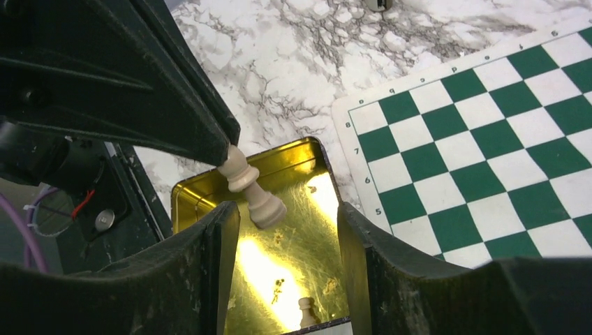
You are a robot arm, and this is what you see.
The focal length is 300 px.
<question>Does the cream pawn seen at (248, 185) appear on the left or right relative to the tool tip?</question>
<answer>left</answer>
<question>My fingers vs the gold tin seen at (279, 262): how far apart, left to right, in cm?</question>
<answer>left: 1.3cm</answer>
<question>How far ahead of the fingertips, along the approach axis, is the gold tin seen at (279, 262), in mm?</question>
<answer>approx. 45mm</answer>
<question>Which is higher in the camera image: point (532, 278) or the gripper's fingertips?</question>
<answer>the gripper's fingertips</answer>
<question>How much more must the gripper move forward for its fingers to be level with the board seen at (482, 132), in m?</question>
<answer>approx. 0.147m</answer>
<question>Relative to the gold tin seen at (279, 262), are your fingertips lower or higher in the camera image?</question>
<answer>higher</answer>
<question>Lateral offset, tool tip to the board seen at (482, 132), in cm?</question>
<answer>right: 19.6cm</answer>
